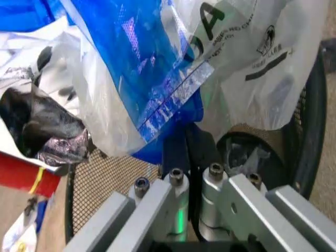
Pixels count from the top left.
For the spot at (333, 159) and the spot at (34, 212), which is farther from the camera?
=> the spot at (34, 212)
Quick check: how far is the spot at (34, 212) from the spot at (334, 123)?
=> 100.2 cm
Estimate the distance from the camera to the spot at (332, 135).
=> 27.0 cm
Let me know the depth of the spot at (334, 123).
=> 27.0 cm
